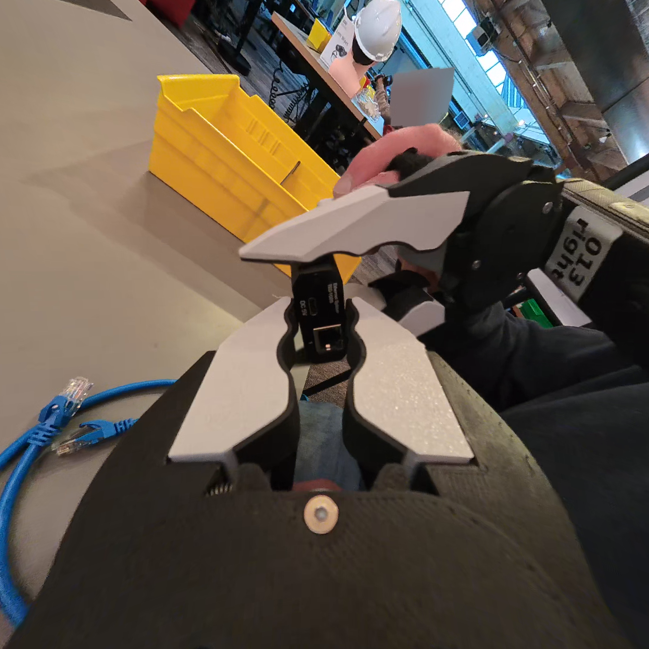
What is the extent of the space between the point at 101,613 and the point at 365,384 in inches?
2.52

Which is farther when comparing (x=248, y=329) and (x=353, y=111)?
(x=353, y=111)

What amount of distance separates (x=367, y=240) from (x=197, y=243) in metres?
0.28

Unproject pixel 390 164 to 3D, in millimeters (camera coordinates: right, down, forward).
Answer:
(35, -86, 147)

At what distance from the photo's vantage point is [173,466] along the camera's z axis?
6.0cm

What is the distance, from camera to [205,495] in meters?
0.06

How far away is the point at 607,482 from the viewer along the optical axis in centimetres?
20.8

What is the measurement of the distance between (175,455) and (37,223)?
0.28m

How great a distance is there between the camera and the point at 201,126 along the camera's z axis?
286mm

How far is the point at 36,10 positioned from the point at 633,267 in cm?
67.2

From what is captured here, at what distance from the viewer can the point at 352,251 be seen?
11.8cm

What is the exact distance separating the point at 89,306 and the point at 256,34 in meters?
6.28

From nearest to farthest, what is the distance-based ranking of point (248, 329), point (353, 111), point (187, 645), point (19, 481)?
point (187, 645), point (248, 329), point (19, 481), point (353, 111)

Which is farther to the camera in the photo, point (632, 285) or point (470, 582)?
point (632, 285)

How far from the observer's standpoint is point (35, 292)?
0.20 m

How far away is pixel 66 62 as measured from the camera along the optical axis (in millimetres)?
338

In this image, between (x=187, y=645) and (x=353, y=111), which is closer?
(x=187, y=645)

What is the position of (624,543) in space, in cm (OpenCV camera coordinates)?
(19.1, 13.9, 17.8)

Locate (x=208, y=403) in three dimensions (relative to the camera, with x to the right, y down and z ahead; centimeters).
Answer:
(-3.1, 2.1, 7.4)

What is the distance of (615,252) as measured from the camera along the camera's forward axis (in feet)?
0.38

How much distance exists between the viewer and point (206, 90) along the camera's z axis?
357 mm

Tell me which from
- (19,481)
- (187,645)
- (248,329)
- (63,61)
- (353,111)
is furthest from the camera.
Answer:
(353,111)

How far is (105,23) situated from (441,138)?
0.64 meters
